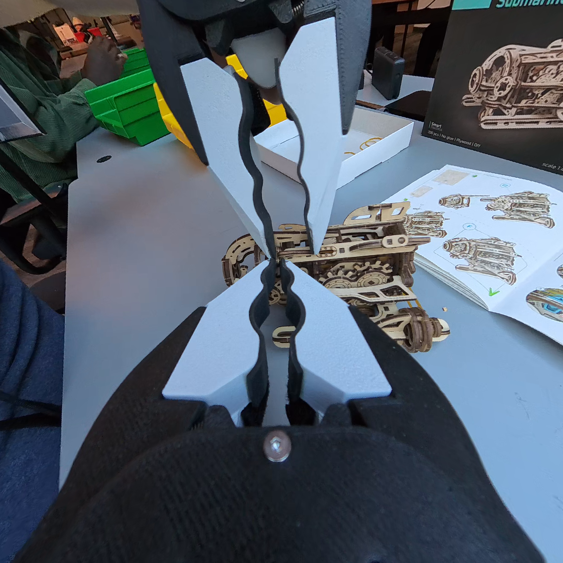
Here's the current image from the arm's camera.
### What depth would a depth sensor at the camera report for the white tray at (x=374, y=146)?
31 cm

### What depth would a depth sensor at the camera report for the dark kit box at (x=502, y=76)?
26 cm

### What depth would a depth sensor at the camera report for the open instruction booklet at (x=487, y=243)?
21 cm

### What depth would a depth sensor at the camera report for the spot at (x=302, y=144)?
12 cm

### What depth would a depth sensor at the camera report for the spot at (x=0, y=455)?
17 cm

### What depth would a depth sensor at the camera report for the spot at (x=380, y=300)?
15 cm

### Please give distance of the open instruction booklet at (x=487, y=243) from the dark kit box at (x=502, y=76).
20 cm

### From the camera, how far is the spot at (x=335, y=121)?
11 cm

